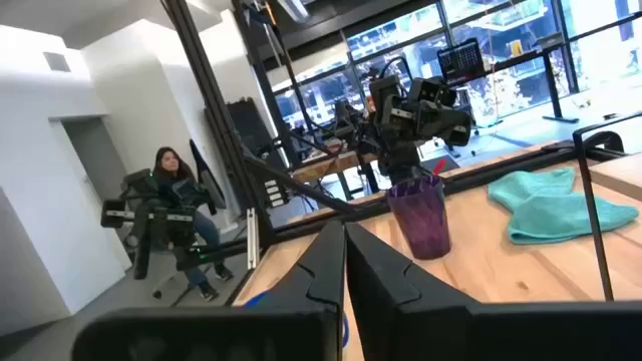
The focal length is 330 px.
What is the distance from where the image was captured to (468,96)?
4.16 meters

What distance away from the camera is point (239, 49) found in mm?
4198

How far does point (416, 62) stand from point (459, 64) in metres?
0.52

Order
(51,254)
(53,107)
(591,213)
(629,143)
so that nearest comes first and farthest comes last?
(591,213), (629,143), (51,254), (53,107)

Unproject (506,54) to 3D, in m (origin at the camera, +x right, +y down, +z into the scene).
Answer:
(2.322, -1.565, 4.008)

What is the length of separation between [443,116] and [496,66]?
4.22 meters

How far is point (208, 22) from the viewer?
13.682 feet

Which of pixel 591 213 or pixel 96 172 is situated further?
pixel 96 172

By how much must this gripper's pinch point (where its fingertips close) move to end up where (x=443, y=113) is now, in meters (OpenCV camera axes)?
(0.198, -0.130, 0.433)

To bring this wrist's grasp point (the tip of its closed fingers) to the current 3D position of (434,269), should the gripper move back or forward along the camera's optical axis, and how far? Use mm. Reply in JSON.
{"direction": "forward", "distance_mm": 369}

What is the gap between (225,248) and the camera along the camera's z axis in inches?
35.47

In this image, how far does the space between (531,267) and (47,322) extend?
454.8 cm

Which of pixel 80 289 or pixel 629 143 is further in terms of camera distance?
pixel 80 289

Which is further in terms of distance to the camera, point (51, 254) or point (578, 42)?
point (578, 42)

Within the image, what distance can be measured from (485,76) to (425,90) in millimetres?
4077

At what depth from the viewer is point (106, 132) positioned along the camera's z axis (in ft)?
14.06

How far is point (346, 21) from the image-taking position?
4163 mm

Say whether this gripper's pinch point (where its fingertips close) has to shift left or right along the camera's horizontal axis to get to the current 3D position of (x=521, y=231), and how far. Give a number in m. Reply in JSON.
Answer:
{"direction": "right", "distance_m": 0.284}

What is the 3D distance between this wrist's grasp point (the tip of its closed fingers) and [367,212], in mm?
688

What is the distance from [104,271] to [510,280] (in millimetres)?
4544

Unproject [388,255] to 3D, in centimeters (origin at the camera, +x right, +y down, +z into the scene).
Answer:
(1.7, 1.8, 8.1)

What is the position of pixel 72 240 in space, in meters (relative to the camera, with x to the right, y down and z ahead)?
(-2.726, 0.656, 3.590)

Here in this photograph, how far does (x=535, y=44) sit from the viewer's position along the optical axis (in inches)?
155.96

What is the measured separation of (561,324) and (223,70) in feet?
15.27

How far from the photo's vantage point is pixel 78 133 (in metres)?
3.95

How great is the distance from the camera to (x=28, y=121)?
3.45 m

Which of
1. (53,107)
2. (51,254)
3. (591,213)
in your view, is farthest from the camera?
(53,107)
